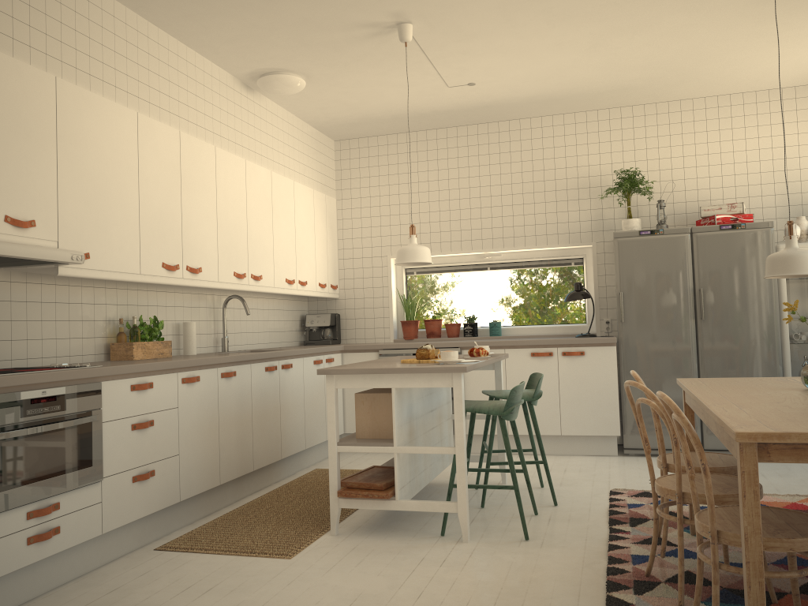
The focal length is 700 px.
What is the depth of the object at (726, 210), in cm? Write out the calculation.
Opposite edges: (700, 212), (747, 207)
True size ≈ 37.4 cm
Size in the image = √((747 − 700)² + (212 − 207)²) = 47 px
Distance from the camera = focal length × true size ÷ size in the image = 700 × 37.4 ÷ 47 = 557.0 cm
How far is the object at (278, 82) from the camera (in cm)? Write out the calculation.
Opposite edges: (256, 83), (306, 83)
True size ≈ 36.1 cm
Size in the image = 306 − 256 = 50 px
Distance from the camera = focal length × true size ÷ size in the image = 700 × 36.1 ÷ 50 = 505.4 cm
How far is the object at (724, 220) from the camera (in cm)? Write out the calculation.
Opposite edges: (695, 221), (753, 217)
True size ≈ 45.5 cm
Size in the image = √((753 − 695)² + (221 − 217)²) = 58 px
Distance from the camera = focal length × true size ÷ size in the image = 700 × 45.5 ÷ 58 = 549.1 cm
